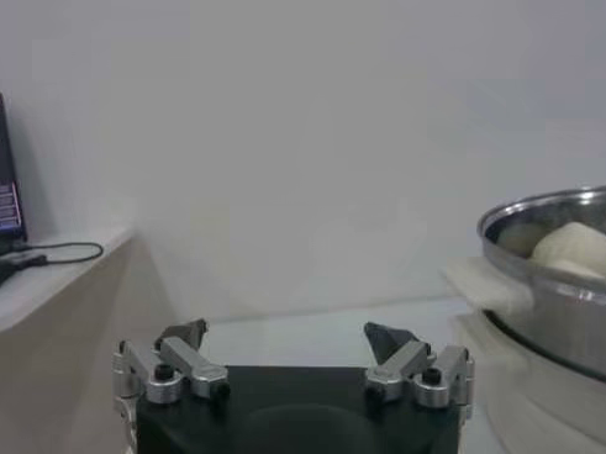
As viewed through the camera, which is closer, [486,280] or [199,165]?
[486,280]

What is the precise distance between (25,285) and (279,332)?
0.390 meters

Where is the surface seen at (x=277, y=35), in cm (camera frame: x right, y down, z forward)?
(-4.2, -30.3, 64.0)

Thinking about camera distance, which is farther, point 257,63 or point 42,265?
point 257,63

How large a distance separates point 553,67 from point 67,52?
780 mm

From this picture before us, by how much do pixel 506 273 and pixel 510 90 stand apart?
1.443ft

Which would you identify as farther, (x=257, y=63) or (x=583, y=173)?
(x=583, y=173)

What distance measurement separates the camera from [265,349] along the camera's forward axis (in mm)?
648

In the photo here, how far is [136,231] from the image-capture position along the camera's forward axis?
0.708m

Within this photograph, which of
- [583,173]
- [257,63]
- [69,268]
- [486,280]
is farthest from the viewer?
[583,173]

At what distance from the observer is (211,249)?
2.354 ft

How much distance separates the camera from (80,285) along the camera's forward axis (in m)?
0.731

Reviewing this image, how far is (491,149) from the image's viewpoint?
0.689m

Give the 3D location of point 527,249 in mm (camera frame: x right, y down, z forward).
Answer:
(251, 26, 474)

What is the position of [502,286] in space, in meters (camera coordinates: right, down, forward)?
(0.160, 0.048, 0.339)

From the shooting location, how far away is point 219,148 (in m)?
0.677

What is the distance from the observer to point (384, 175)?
694 mm

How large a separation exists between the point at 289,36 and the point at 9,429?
97.5 cm

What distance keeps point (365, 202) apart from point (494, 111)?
0.249m

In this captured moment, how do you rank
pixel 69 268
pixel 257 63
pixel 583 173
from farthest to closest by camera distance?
pixel 583 173, pixel 257 63, pixel 69 268

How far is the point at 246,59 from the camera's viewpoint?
647 mm

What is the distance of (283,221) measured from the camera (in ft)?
2.322

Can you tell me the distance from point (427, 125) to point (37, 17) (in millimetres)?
659
